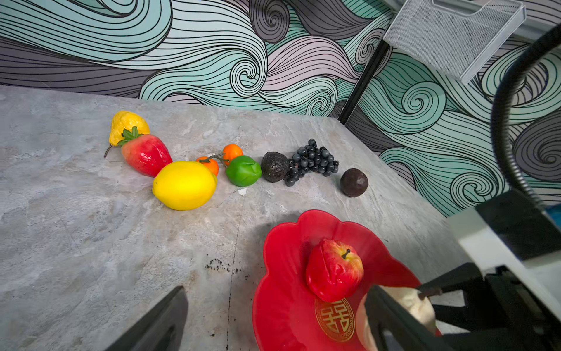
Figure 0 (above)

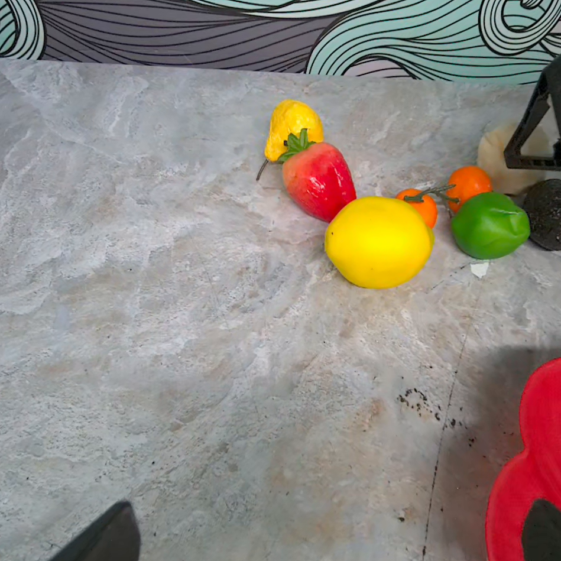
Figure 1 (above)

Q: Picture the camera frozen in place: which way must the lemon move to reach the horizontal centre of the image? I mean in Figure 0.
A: Right.
